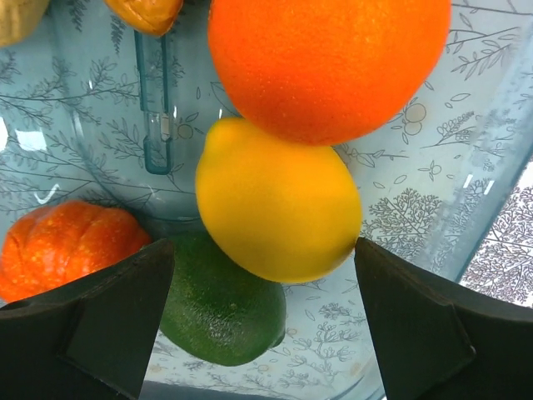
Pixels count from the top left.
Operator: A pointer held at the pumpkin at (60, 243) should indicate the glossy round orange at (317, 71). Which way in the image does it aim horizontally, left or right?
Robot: Right.
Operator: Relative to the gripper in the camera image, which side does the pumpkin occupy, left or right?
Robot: Left.
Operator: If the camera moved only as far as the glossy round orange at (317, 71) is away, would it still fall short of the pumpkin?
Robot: Yes.
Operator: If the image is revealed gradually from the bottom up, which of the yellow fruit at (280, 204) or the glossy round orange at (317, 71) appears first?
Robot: The yellow fruit.
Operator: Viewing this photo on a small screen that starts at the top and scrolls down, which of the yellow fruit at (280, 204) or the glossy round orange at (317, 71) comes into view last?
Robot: The yellow fruit.
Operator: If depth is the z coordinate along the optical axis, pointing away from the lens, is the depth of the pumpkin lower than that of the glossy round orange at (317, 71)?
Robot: No.
